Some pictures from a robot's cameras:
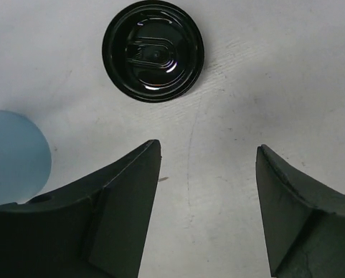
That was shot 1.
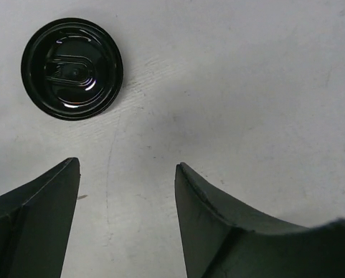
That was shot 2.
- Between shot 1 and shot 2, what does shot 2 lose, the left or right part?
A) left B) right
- A
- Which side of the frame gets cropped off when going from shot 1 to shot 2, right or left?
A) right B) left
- B
